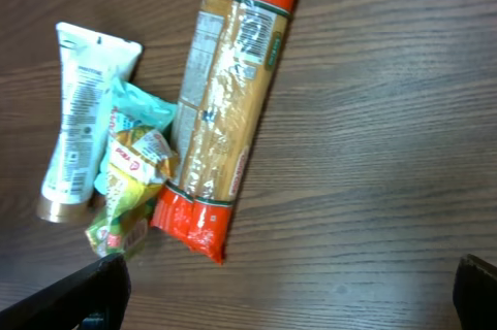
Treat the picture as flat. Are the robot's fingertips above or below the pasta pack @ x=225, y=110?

The robot's fingertips appear below the pasta pack @ x=225, y=110 in the picture.

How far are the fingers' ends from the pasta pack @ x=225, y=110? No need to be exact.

The pasta pack @ x=225, y=110 lies roughly 22cm from the fingertips.

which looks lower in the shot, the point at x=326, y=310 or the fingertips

In the shot, the point at x=326, y=310 appears lower than the fingertips.

